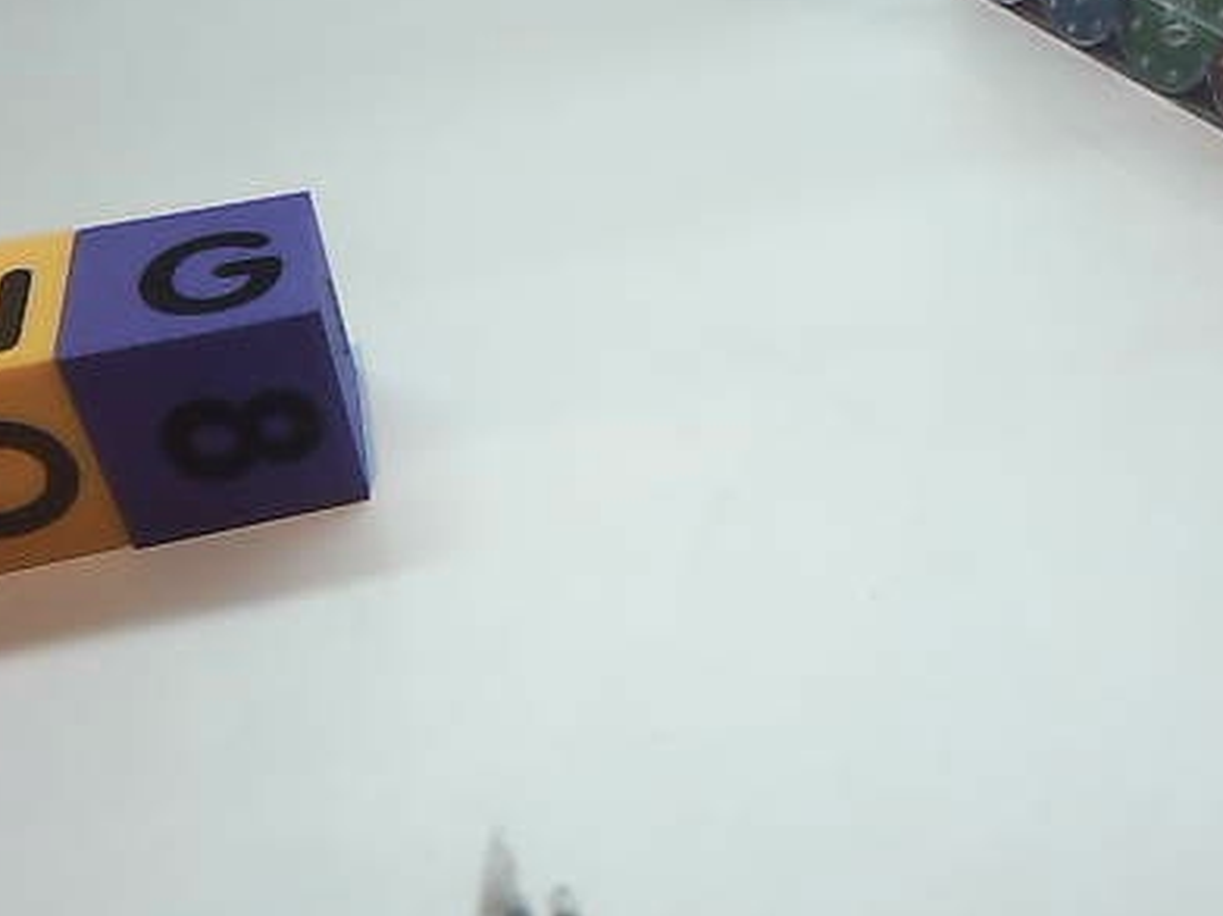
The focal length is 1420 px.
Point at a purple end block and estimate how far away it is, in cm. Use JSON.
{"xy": [208, 370], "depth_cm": 28.4}
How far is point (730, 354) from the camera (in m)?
0.35
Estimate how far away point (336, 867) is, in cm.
23.9
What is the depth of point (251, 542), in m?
0.30
